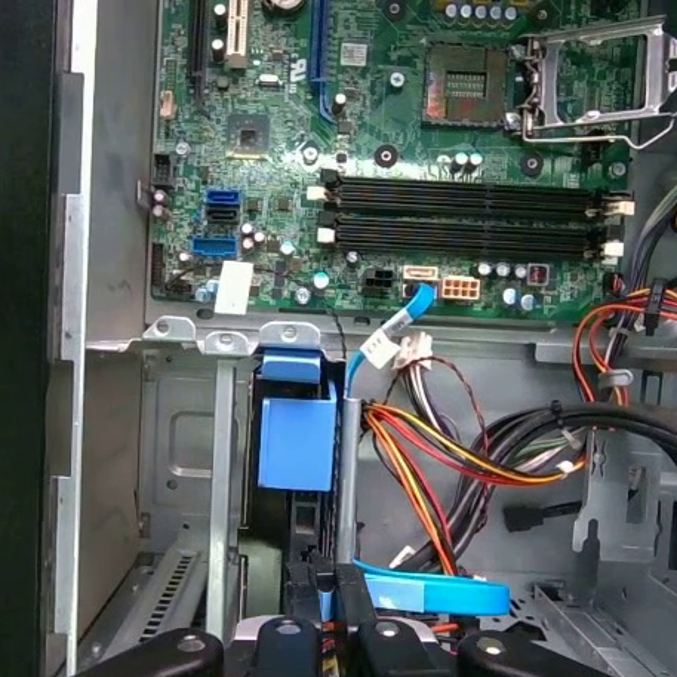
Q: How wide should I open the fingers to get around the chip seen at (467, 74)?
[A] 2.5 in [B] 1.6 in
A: B
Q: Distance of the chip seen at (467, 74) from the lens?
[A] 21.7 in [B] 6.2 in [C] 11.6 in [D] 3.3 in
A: C
